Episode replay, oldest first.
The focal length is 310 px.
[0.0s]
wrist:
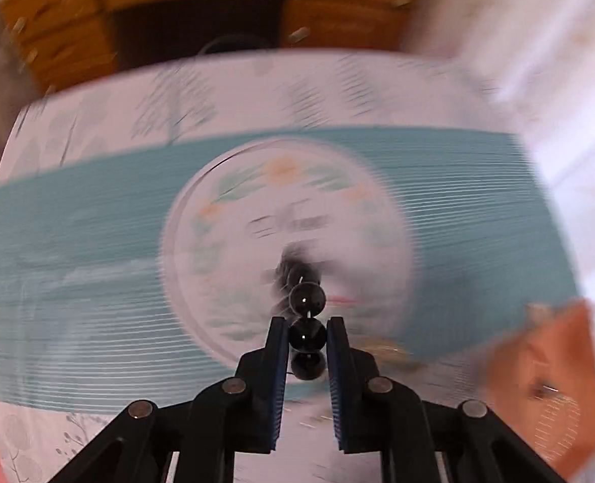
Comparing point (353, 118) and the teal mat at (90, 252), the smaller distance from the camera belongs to the teal mat at (90, 252).
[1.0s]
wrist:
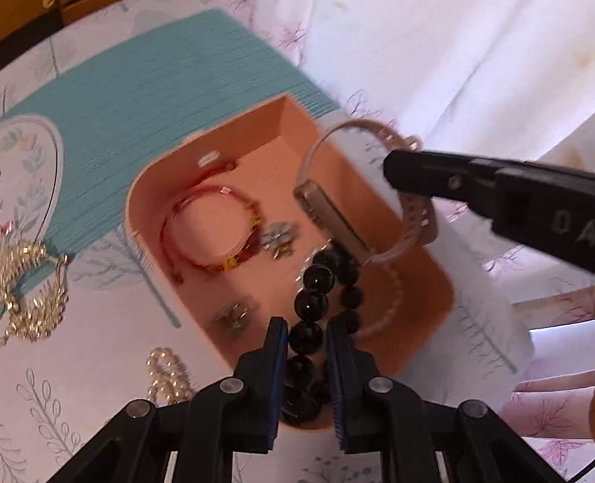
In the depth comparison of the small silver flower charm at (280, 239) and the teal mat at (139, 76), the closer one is the small silver flower charm.
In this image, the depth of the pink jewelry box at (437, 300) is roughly 17.7 centimetres.
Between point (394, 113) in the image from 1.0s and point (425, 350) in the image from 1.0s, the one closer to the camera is point (425, 350) in the image from 1.0s.
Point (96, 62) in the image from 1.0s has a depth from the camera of 24.8 centimetres.
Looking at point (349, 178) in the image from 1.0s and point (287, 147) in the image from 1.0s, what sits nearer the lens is point (349, 178) in the image from 1.0s.
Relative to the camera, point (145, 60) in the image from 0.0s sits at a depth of 72.9 centimetres.
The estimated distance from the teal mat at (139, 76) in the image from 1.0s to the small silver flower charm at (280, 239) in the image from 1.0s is 22.1 centimetres.
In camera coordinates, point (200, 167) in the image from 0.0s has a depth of 25.5 centimetres.
